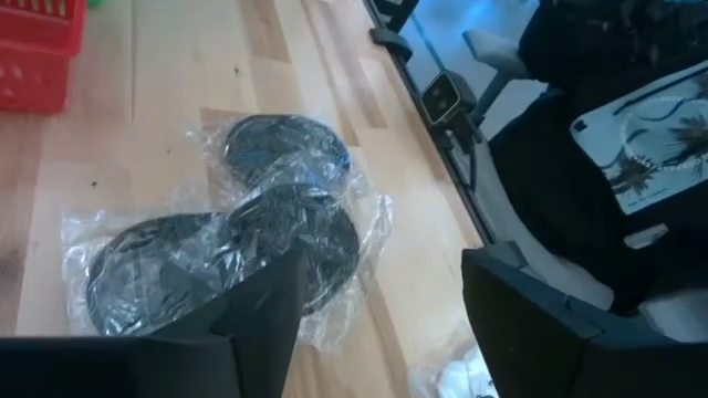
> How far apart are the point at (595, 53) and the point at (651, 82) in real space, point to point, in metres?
0.125m
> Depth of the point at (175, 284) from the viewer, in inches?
6.6in
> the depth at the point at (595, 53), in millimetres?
638mm
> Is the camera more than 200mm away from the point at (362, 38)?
yes
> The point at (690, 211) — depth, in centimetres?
59.9cm
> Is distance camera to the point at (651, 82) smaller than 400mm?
no
